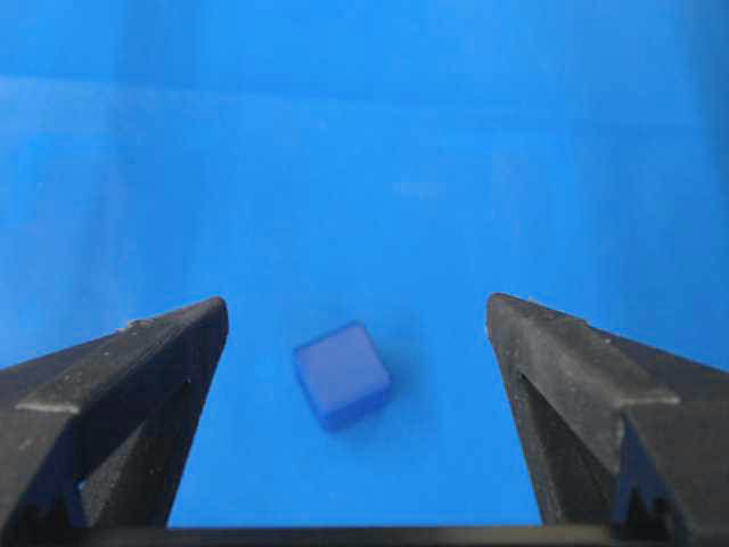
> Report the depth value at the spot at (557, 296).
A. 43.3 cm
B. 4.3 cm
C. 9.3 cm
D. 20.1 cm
A. 43.3 cm
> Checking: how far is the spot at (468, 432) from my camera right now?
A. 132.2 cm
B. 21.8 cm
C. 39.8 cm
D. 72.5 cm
C. 39.8 cm
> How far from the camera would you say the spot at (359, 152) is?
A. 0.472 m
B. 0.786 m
A. 0.472 m
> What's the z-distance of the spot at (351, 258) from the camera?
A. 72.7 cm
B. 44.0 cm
B. 44.0 cm
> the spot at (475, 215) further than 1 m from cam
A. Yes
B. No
B. No
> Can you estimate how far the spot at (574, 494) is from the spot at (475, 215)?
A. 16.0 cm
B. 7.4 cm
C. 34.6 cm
C. 34.6 cm
